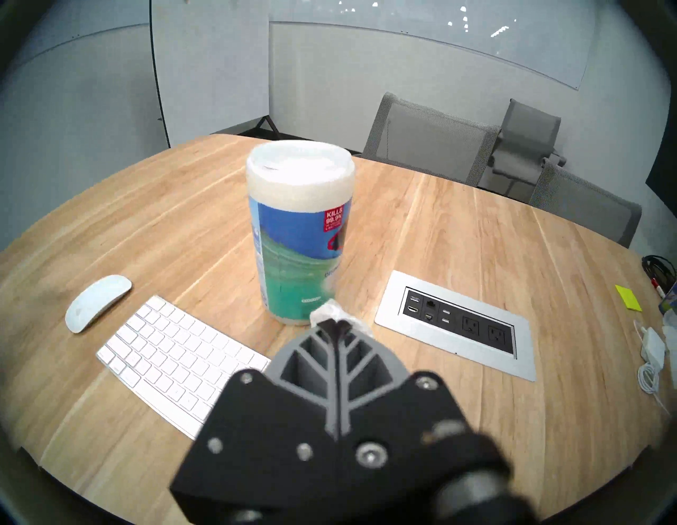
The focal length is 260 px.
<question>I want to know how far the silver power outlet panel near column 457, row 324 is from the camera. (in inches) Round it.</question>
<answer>15 inches</answer>
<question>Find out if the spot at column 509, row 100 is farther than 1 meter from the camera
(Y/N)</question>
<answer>Y</answer>
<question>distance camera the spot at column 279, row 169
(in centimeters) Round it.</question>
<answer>21 centimeters</answer>
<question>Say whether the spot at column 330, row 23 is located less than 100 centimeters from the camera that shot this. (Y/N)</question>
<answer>N</answer>
